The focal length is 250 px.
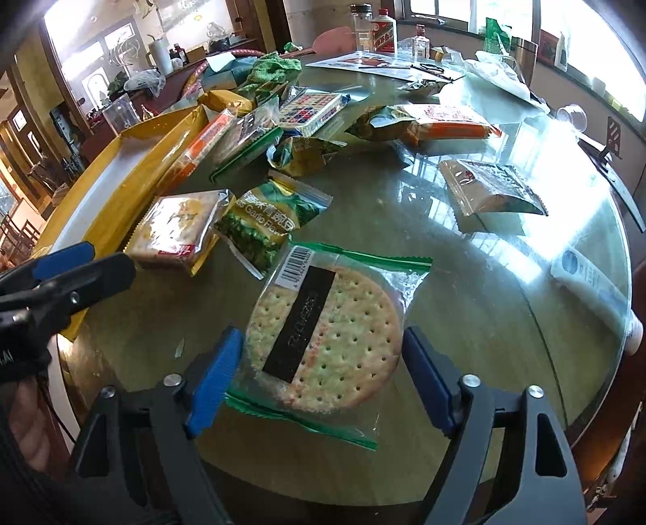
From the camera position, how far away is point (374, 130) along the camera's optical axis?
7.62 inches

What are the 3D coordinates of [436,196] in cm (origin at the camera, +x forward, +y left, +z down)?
(20.4, -10.6, -6.4)

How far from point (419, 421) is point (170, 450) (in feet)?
0.43

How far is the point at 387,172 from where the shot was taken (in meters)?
0.23

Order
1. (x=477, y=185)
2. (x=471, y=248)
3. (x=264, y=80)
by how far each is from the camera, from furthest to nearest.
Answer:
1. (x=264, y=80)
2. (x=471, y=248)
3. (x=477, y=185)

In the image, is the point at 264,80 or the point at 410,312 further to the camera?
the point at 264,80

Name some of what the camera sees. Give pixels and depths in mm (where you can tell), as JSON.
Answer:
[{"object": "white tube", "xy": [593, 282]}, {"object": "green garlic-flavour packet", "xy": [267, 218]}, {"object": "colourful box", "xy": [312, 107], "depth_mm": 234}, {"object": "green cloth", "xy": [275, 68], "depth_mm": 383}, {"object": "round glass table", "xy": [505, 290]}]

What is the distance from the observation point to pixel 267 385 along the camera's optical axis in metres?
0.10

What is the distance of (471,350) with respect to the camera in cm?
13.4

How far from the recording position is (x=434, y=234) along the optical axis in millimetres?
184

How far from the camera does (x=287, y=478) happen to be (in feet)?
0.36

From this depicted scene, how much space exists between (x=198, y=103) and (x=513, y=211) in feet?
1.19

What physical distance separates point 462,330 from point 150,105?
61.65 inches

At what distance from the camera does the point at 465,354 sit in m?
0.13

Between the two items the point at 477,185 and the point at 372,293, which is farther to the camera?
the point at 477,185

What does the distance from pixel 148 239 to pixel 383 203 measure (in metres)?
0.20

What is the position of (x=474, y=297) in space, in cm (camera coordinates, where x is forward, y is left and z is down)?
(15.3, -11.0, 2.2)

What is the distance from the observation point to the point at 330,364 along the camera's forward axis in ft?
0.33
